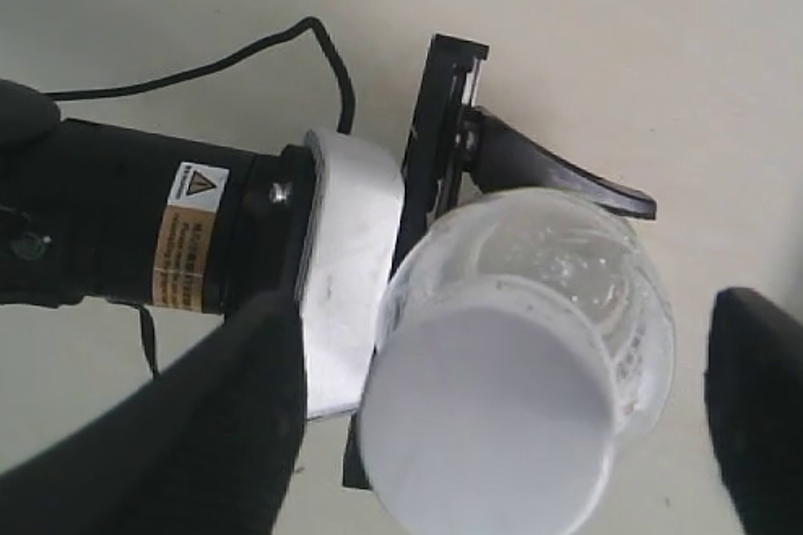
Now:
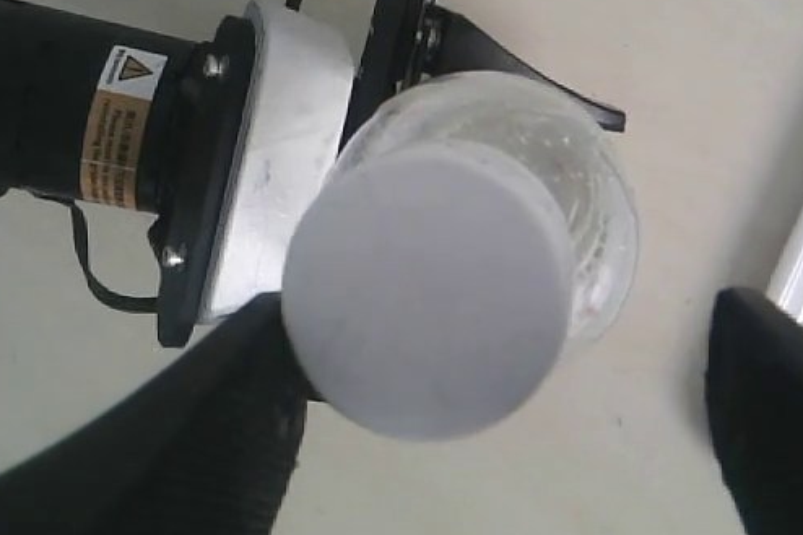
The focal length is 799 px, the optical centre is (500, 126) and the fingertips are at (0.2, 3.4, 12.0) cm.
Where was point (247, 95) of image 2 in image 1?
[310, 219]
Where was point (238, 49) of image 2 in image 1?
[300, 179]
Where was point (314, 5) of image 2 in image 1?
[362, 119]
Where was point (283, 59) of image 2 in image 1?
[341, 185]
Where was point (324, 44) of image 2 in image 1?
[376, 166]
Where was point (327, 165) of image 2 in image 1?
[383, 278]
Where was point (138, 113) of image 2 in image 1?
[204, 224]
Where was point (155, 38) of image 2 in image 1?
[217, 151]
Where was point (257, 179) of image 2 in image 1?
[320, 295]
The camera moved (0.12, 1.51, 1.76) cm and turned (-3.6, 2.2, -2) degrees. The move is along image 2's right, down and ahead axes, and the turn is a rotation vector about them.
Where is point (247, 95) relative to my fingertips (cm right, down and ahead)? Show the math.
In image 1: (310, 219)
Lens distortion: small
With the camera's turn undone = (310, 219) rotated by (3.6, -2.2, 2) degrees = (276, 162)
Shift in y = 162 - 95 = 67 px
Pixels from centre = 162 - 126 = 36 px
Depth = (focal length · move down - pixels from centre · move ahead) / shift = (799 · 1.51 - 36 · 1.76) / 67 = (1206.49 - 63.36) / 67 = 1143.13 / 67 = 17.1 cm
Right of the camera = (x - centre x) · depth / focal length = (247 - 500) · 17.1 / 799 = -5.4 cm
Down from the camera = (y - centre y) · depth / focal length = (95 - 126) · 17.1 / 799 = -0.7 cm
From the fingertips = (right, down, depth) - fingertips = (-5.4, -0.7, 17.1) - (0.2, 3.4, 12.0) = (-5.6, -4.1, 5.1) cm
Would the fingertips close on that exact spot? no
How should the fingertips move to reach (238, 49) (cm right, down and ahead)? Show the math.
In image 1: (300, 179)
Lens distortion: small
With the camera's turn undone = (300, 179) rotated by (3.6, -2.2, 2) degrees = (267, 121)
Shift in y = 121 - 49 = 72 px
Pixels from centre = 121 - 126 = -5 px
Depth = (focal length · move down - pixels from centre · move ahead) / shift = (799 · 1.51 - (-5) · 1.76) / 72 = (1206.49 - (-8.8)) / 72 = 1215.29 / 72 = 16.9 cm
Right of the camera = (x - centre x) · depth / focal length = (238 - 500) · 16.9 / 799 = -5.5 cm
Down from the camera = (y - centre y) · depth / focal length = (49 - 126) · 16.9 / 799 = -1.6 cm
From the fingertips = (right, down, depth) - fingertips = (-5.5, -1.6, 16.9) - (0.2, 3.4, 12.0) = (-5.7, -5.0, 4.9) cm
Would the fingertips close on that exact spot? no
